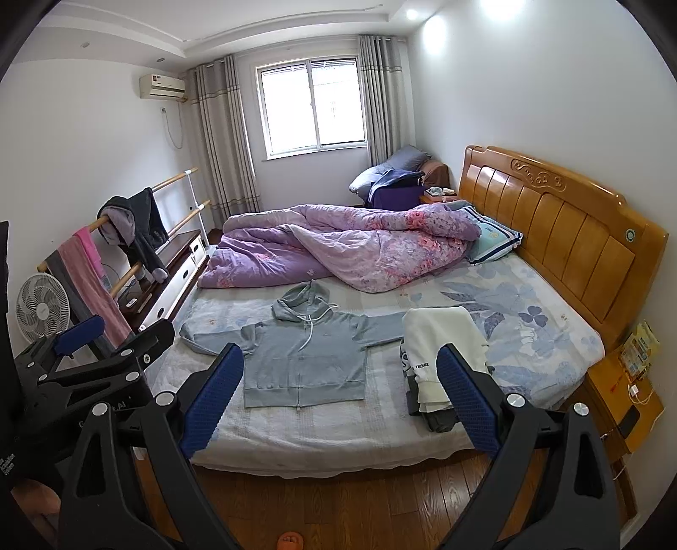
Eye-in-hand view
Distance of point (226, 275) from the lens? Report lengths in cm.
About 141 centimetres.
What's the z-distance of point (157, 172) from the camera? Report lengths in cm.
About 233 centimetres.
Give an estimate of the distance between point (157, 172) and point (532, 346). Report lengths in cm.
About 359 centimetres.
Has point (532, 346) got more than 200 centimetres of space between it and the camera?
No.
